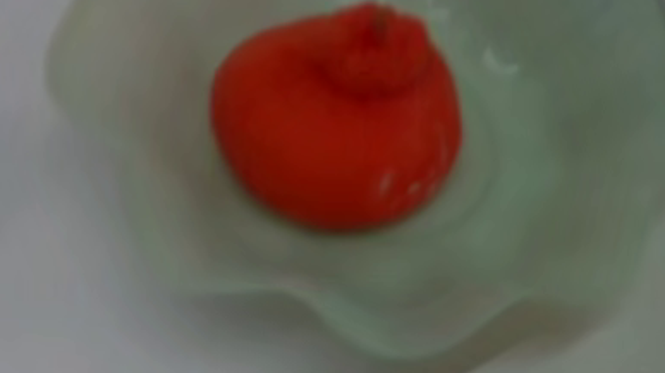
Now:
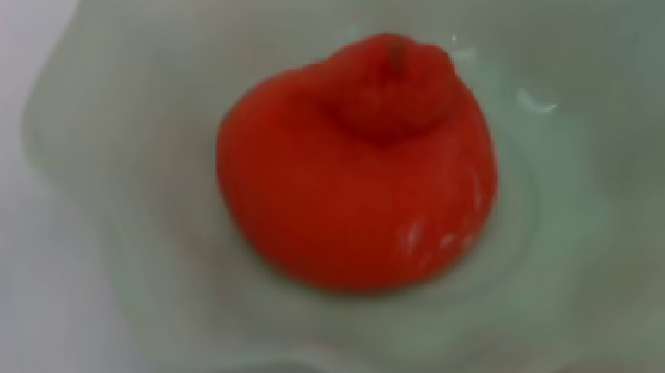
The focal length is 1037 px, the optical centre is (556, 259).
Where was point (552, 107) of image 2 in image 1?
[514, 68]
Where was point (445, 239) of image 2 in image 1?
[413, 187]
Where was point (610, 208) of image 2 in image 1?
[561, 166]
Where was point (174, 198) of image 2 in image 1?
[173, 137]
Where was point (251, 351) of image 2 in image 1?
[242, 279]
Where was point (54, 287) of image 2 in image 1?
[63, 210]
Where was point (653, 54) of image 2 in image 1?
[607, 29]
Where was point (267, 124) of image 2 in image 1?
[260, 78]
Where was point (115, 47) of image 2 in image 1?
out of view
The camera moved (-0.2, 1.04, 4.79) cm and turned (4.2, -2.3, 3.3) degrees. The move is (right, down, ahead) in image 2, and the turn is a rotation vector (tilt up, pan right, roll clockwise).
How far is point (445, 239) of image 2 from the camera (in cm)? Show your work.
Same point in image 1: (413, 187)
Lens distortion: small
With the camera's turn undone = (413, 187) rotated by (-4.2, 2.3, -3.3) degrees = (454, 270)
Disparity in y = 270 - 239 = 31 px
Pixels from centre = 270 - 259 = 11 px
Depth = (focal length · move down - pixels from centre · move ahead) / disparity = (1037 · 1.04 - 11 · 4.79) / 31 = (1078.48 - 52.69) / 31 = 1025.79 / 31 = 33.1 cm
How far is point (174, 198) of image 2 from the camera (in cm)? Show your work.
Same point in image 1: (173, 137)
Lens distortion: small
With the camera's turn undone = (173, 137) rotated by (-4.2, 2.3, -3.3) degrees = (217, 235)
Disparity in x = 217 - 174 = 43 px
Pixels from centre = 217 - 556 = -339 px
Depth = (focal length · move right - pixels from centre · move ahead) / disparity = (1037 · (-0.2) - (-339) · 4.79) / 43 = (-207.4 - (-1623.81)) / 43 = 1416.41 / 43 = 32.9 cm
